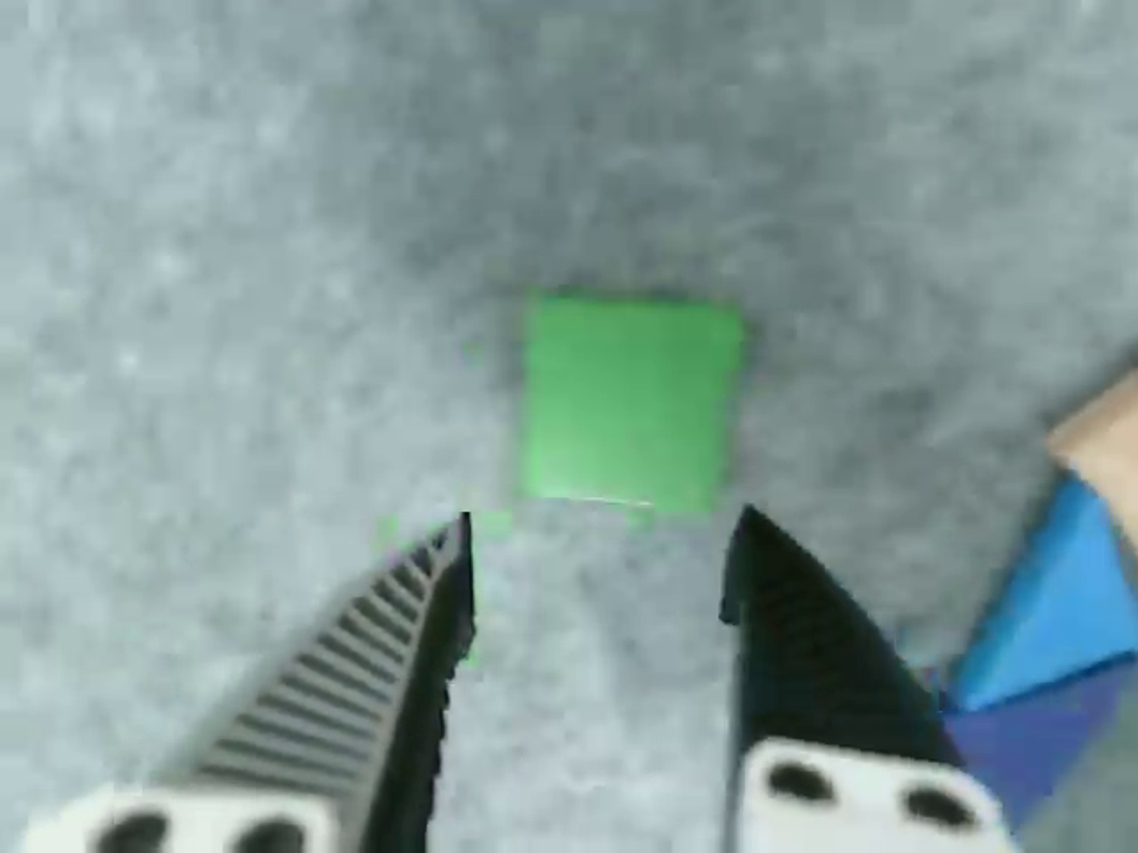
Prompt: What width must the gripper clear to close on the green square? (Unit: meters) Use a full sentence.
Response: Side to side, the width of the green square is about 0.037 m.

